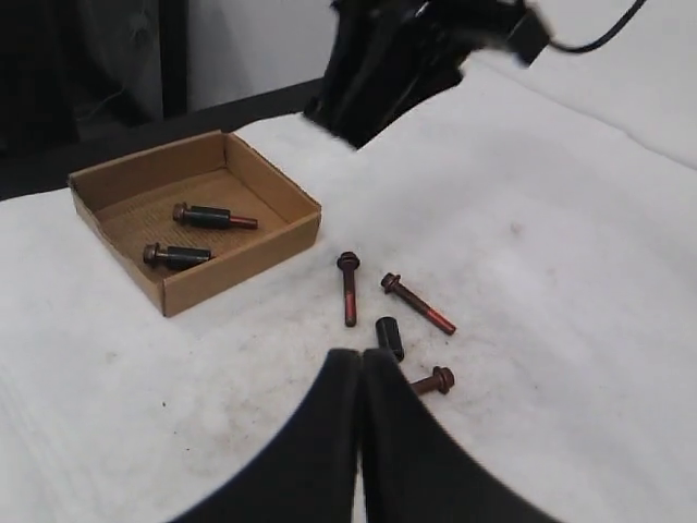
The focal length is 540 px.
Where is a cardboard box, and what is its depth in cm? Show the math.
Pixel: (124, 196)
Edge pixels: (110, 251), (276, 169)
Apparent size = sqrt((276 - 110)^2 + (251 - 169)^2) = 185 px
Real size: about 16.8 cm
Distance from the camera = focal length * real size / apparent size = 540 * 16.8 / 185 = 49.0 cm
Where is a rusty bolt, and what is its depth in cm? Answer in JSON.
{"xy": [441, 381], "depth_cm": 39.5}
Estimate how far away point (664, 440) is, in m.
0.402
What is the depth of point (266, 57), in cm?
125.2
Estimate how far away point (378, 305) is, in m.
0.457
